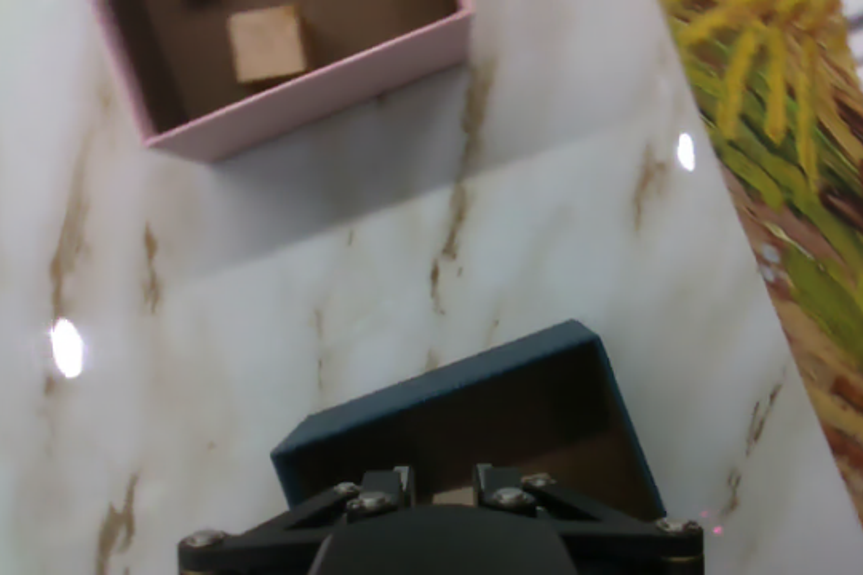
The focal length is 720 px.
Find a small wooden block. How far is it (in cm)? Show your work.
Position in the image: (266, 40)
Endpoints: (233, 51), (301, 39)
Span in the image = √((301 − 233)² + (51 − 39)²) = 69 px
Real span ≈ 3.1 cm
Depth = focal length × real span ÷ span in the image = 720 × 3.1 ÷ 69 = 32.3 cm
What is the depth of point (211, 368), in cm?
37.1
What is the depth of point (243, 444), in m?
0.373
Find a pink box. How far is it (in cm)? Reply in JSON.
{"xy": [216, 134], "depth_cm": 31.8}
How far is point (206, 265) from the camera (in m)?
0.369
